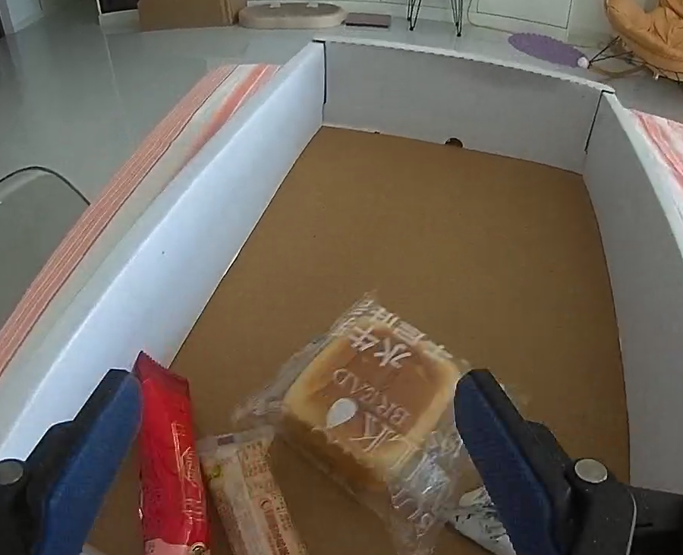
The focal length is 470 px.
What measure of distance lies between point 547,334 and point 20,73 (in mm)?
3182

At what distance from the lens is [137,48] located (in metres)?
2.298

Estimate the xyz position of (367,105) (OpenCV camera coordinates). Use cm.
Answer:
(2.9, -17.6, 46.1)

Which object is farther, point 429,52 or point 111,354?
point 429,52

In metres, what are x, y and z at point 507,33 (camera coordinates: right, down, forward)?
(1.029, -1.434, 2.405)

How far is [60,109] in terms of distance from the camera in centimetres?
184.0

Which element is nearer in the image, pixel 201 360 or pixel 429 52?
pixel 201 360

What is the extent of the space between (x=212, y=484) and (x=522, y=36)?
2.829 meters

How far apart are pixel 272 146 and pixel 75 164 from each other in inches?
60.65

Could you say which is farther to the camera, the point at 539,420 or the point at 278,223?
the point at 278,223

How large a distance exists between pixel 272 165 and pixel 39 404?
0.877ft

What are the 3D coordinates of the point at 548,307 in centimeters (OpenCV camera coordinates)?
(15.0, 2.3, 31.5)

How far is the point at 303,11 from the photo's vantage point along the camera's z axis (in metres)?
2.384

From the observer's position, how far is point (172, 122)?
0.464m

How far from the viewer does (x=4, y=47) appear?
2651mm

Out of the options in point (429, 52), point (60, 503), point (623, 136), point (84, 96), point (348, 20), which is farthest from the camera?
point (348, 20)

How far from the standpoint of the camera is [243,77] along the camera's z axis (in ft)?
1.776

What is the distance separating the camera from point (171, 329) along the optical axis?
0.875ft

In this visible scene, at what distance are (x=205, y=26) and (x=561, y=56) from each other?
205.1 centimetres

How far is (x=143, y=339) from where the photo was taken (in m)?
0.237

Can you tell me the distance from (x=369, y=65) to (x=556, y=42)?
249.3 cm

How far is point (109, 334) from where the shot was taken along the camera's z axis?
0.205 m

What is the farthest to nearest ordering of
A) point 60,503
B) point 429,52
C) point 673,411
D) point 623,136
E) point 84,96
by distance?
point 84,96 → point 429,52 → point 623,136 → point 673,411 → point 60,503
